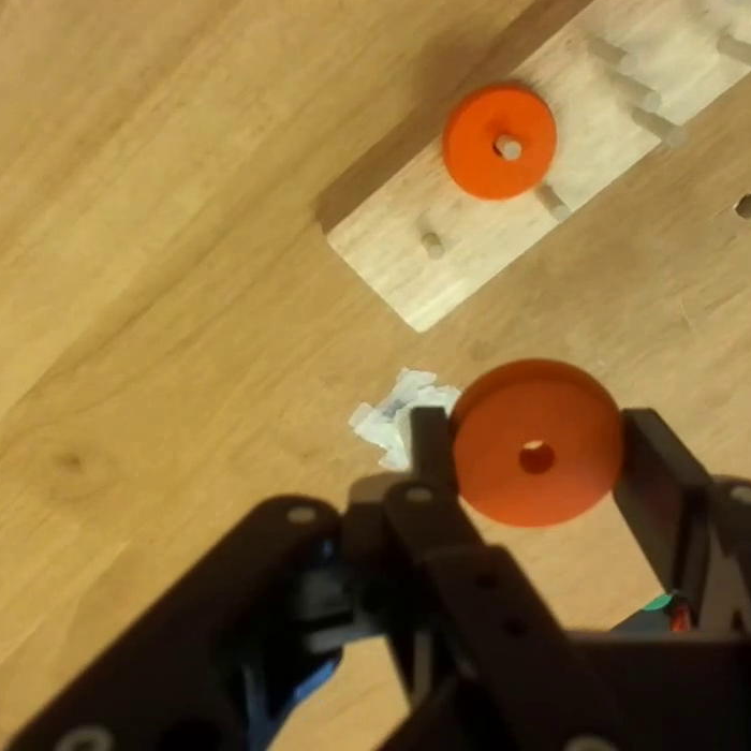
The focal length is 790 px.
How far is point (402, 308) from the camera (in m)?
0.291
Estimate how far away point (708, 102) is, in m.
0.264
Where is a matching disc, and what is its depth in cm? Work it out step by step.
Location: (473, 140)
Edge pixels: (498, 83), (498, 201)
Size in pixels = 201 - 83 = 118 px
Real size ≈ 3.7 cm
Distance = focal length · real size / size in pixels = 790 · 3.7 / 118 = 24.8 cm
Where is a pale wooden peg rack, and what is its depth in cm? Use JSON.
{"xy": [489, 236], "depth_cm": 28.0}
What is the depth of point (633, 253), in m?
0.302
